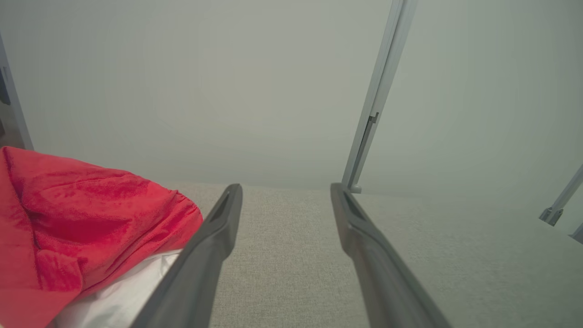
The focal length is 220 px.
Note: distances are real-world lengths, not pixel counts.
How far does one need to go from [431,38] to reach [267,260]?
0.731 metres

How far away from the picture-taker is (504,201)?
92.0cm

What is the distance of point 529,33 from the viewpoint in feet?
2.035

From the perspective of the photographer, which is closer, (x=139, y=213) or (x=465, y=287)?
(x=139, y=213)

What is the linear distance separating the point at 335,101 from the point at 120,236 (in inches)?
24.10

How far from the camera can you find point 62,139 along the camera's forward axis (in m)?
0.617

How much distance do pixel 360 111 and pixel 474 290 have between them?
1.767 ft

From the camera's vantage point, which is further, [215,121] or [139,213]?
[215,121]

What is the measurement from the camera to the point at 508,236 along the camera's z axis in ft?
1.370

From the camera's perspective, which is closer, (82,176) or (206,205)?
(82,176)

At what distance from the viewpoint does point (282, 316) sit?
0.216m

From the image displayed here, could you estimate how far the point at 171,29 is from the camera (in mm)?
537

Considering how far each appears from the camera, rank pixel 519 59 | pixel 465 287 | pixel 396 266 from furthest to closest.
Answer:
pixel 519 59 → pixel 465 287 → pixel 396 266

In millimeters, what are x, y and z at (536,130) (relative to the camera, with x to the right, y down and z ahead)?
(901, -161, 781)

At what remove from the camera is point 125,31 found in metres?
0.524

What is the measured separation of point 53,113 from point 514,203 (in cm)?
167.7

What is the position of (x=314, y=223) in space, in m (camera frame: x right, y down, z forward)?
(0.037, 0.078, 0.358)

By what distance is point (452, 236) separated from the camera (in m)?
0.382

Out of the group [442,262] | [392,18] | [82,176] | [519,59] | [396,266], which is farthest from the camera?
[519,59]

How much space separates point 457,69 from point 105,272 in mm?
909

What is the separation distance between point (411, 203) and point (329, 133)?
326 mm

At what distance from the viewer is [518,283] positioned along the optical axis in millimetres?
298

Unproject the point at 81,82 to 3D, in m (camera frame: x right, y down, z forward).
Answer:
(-0.549, -0.242, 0.560)
